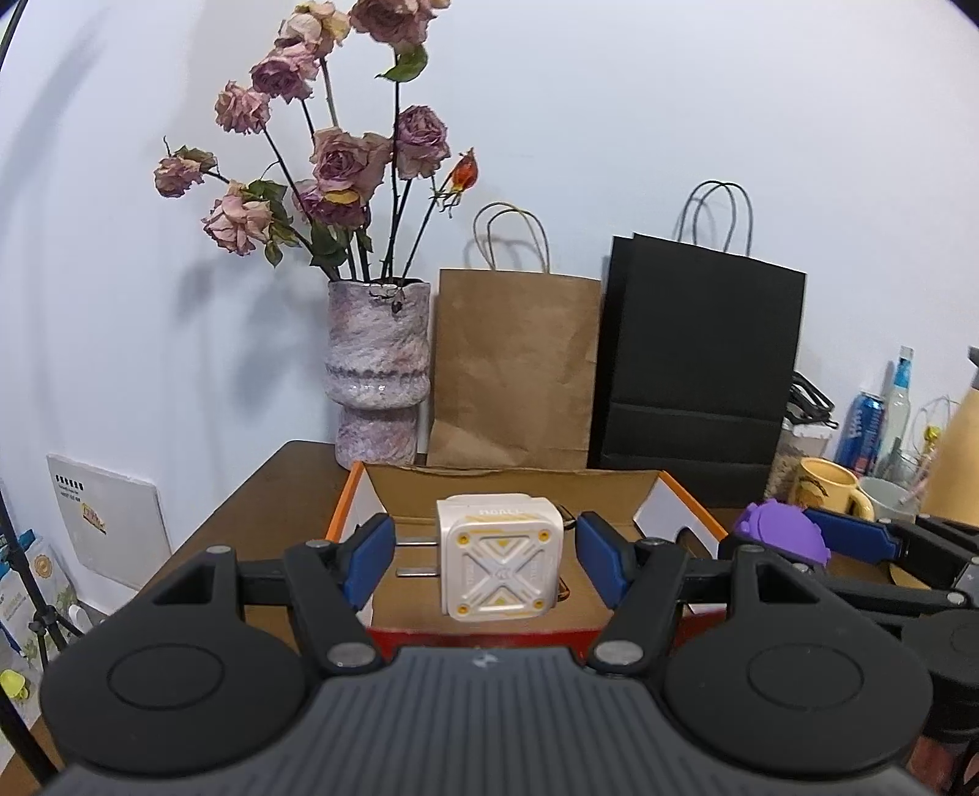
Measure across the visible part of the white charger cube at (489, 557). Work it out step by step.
True size: about 3.9 cm
Edge pixels: (439, 560), (561, 554)
Apparent size = sqrt((561 - 439)^2 + (560 - 554)^2) = 122 px
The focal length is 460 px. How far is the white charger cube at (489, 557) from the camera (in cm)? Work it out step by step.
Depth = focal length * true size / apparent size = 460 * 3.9 / 122 = 14.7 cm
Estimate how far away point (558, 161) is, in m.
0.545
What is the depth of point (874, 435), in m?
0.583
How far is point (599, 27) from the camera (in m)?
0.474
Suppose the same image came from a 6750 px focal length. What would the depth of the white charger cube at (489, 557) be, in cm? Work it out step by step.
Depth = focal length * true size / apparent size = 6750 * 3.9 / 122 = 215.8 cm
